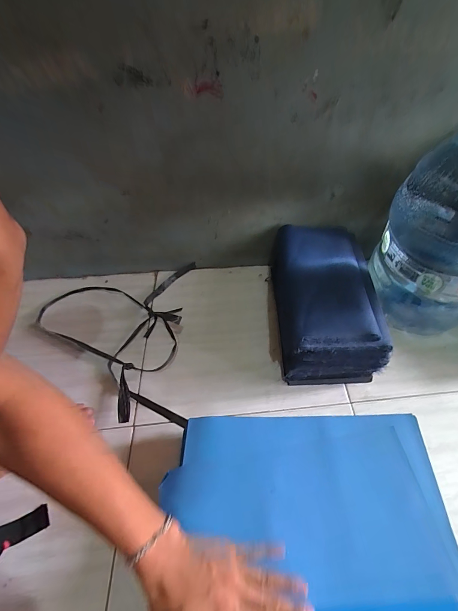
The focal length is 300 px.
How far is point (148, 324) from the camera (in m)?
0.605
